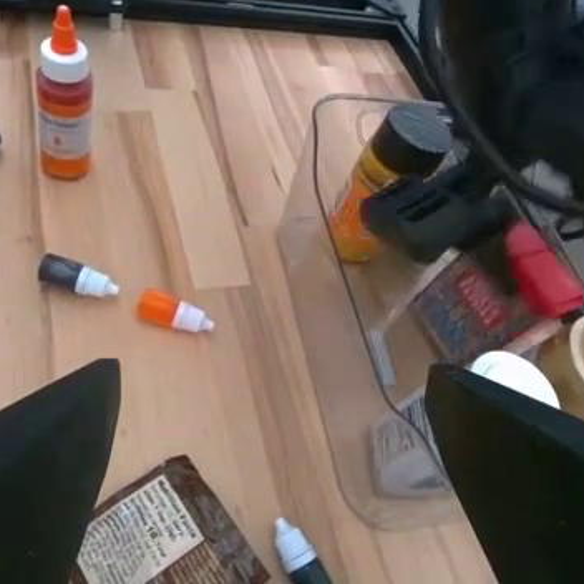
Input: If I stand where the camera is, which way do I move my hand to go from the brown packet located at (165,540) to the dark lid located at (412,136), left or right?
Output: right
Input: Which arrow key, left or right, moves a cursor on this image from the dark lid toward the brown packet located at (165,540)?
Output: left
